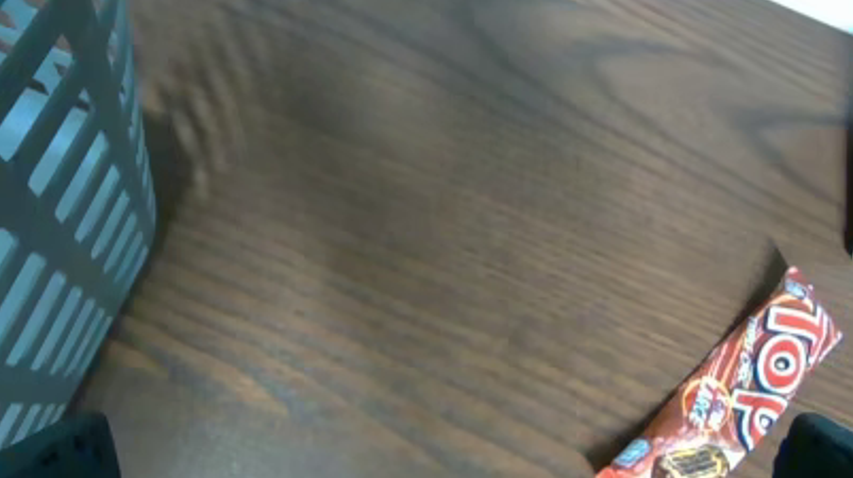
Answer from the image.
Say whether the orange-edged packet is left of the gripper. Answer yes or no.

no

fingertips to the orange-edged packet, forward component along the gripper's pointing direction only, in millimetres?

198 millimetres

